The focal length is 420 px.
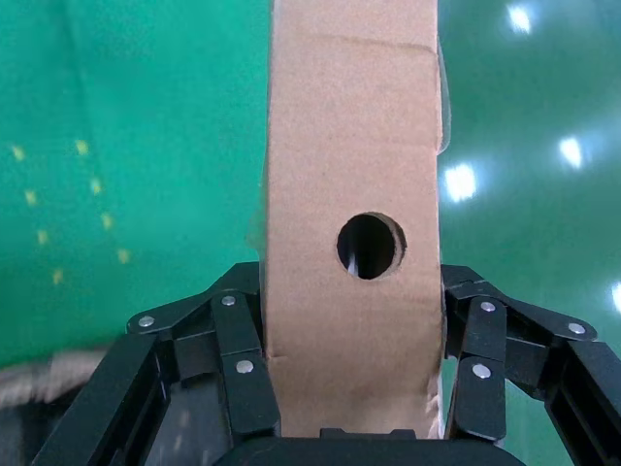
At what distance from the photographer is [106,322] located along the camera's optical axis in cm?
52.7

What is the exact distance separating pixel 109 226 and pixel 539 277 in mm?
669

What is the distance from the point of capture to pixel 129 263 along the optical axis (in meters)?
0.549

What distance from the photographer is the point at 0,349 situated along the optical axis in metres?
0.487

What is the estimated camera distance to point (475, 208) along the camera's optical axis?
2.266ft

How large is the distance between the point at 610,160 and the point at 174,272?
81.6 centimetres

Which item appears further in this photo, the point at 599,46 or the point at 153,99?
the point at 599,46

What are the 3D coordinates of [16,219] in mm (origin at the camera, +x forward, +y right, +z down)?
(520, -357, -16)

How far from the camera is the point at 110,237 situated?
1.799 feet

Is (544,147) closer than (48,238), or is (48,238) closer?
(48,238)

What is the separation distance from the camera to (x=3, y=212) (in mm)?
518

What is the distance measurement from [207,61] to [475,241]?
50.3 cm

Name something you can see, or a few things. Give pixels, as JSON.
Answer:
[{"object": "box", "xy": [352, 193]}]

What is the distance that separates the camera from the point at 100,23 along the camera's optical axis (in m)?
0.593

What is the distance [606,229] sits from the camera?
0.762m

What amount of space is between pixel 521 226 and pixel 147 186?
0.598 metres

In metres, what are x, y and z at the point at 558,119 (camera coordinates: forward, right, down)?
(0.774, 0.463, -0.211)
